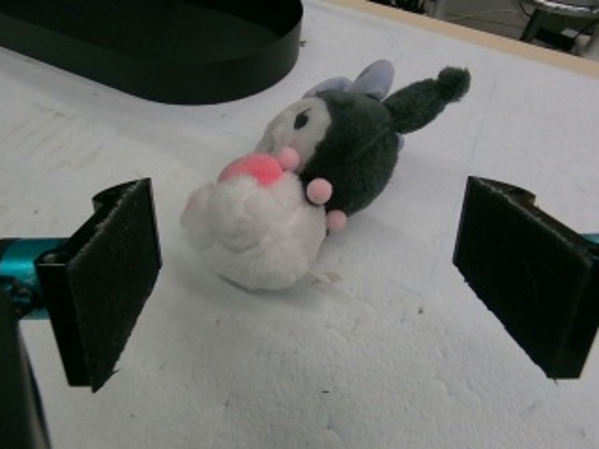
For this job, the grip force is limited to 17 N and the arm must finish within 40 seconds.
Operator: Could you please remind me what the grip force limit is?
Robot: 17 N
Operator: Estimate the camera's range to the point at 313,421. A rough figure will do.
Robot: Approximately 15cm
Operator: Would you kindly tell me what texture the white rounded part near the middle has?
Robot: Soft and fluffy
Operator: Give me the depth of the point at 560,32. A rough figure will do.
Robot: Approximately 175cm
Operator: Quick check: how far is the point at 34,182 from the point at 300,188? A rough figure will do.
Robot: Approximately 15cm
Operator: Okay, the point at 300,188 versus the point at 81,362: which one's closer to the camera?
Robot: The point at 81,362
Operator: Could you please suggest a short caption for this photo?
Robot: Stuffed toy between gripper jaws
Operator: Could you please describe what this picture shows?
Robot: A dark and white plush with pink details lies on a white surface between two black gripper jaws, with a black tray-like container behind it.
